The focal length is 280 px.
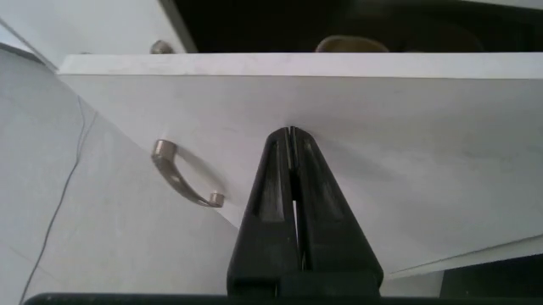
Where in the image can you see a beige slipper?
(353, 44)

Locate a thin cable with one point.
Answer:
[50,233]

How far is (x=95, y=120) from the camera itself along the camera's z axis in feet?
4.026

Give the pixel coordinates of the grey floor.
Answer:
(102, 246)

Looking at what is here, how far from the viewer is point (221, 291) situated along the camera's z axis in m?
0.839

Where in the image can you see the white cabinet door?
(407, 152)

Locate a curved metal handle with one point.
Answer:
(177, 179)

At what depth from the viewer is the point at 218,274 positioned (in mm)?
852
